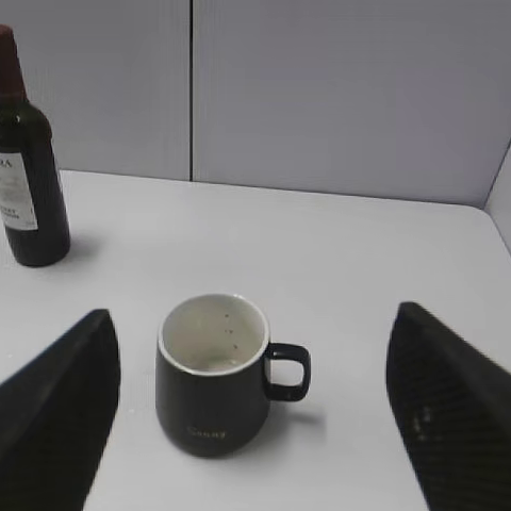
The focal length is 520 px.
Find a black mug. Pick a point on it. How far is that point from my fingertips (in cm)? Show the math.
Where the fingertips would meet: at (257, 345), depth ≈ 12.1 cm
Black mug: at (219, 375), depth ≈ 33.6 cm
Ahead = object depth − fingertip depth = 33.6 − 12.1 = 21.5 cm
Right of the fingertips ≈ -2.6 cm
Down from the fingertips ≈ 6.4 cm
Distance = √(ahead² + right² + down²) = √(21.5² + (-2.6)² + 6.4²) = 22.6 cm
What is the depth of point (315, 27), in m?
0.559
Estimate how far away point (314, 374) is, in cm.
44.9
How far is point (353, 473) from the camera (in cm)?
38.2
